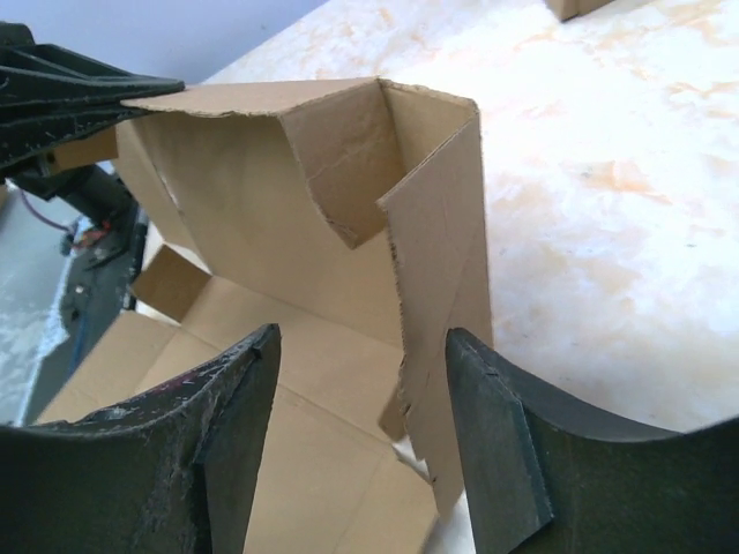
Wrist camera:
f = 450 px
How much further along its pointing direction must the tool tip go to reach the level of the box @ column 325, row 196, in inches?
It's 2.5 inches.
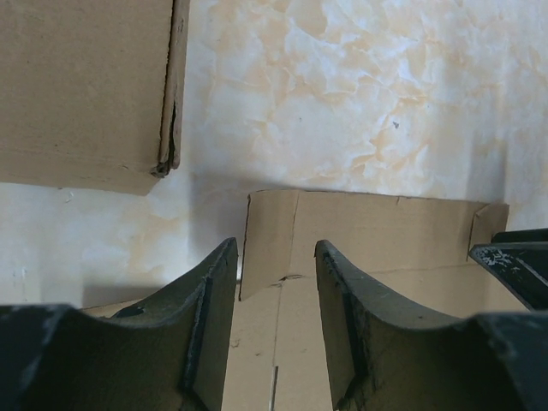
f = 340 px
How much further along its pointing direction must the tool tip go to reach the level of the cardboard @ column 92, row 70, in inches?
It's 0.8 inches.
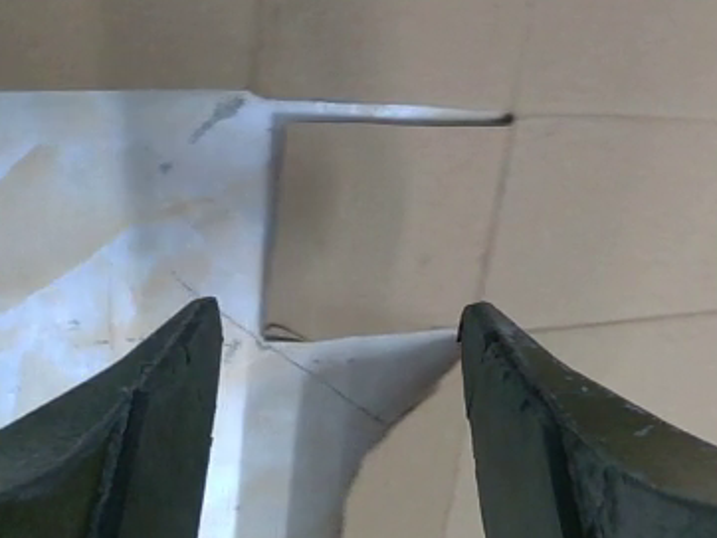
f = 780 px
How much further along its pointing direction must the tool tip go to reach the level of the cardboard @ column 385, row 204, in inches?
It's 1.6 inches.
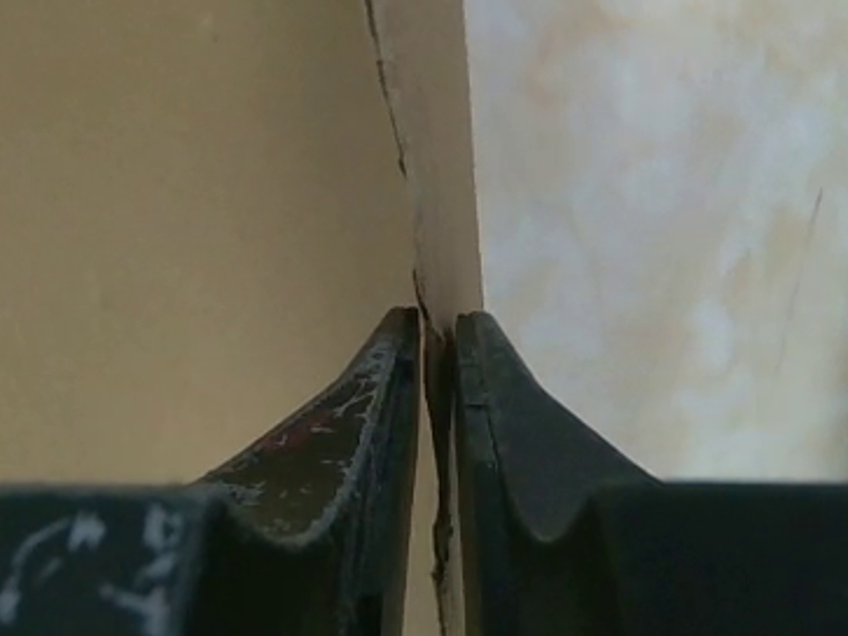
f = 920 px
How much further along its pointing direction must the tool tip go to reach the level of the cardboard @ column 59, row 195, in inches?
It's 2.1 inches.
